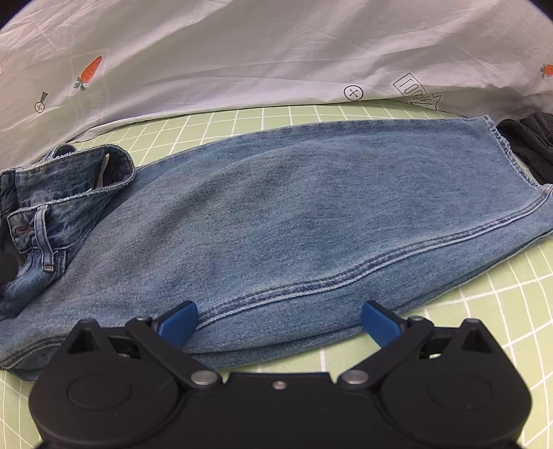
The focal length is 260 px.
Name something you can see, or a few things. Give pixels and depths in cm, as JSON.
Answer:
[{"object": "legs", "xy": [311, 207], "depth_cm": 19.7}]

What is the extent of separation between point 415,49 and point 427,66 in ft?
0.122

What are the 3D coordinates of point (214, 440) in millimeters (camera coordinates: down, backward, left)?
(38, -37, 13)

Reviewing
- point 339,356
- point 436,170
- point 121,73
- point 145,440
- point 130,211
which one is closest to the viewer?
point 145,440

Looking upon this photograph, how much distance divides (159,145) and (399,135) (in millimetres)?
303

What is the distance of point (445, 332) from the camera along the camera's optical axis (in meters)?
0.076

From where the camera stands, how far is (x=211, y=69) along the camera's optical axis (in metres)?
0.324

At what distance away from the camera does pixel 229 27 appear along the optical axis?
271 millimetres

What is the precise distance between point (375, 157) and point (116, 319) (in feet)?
0.877

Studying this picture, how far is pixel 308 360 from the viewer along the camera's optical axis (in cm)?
14.1

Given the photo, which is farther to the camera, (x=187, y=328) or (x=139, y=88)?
(x=139, y=88)

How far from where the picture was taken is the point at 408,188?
217 mm

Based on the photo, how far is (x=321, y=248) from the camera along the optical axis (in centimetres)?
17.6

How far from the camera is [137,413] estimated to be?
1.52 inches

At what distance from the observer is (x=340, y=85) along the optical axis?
1.084ft

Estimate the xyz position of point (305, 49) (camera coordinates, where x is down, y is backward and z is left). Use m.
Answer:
(-0.283, -0.305, -0.035)

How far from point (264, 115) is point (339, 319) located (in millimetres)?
289

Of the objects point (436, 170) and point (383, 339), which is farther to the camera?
point (436, 170)
